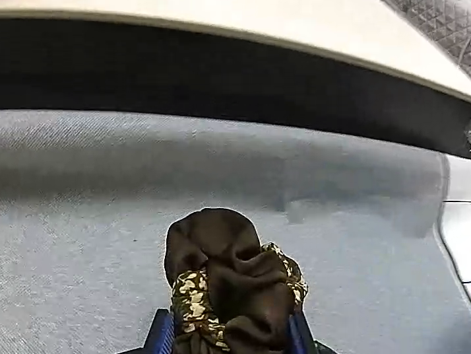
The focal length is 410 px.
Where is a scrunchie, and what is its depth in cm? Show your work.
Position in the image: (229, 318)
Opposite edges: (174, 319), (289, 317)
Span in pixels = √((289 - 174)² + (319 - 317)²) = 115 px
Real span ≈ 3.2 cm
Depth = focal length · real span / span in pixels = 410 · 3.2 / 115 = 11.4 cm
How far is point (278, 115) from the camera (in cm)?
23.4
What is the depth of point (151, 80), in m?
0.206
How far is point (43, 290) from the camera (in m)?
0.178
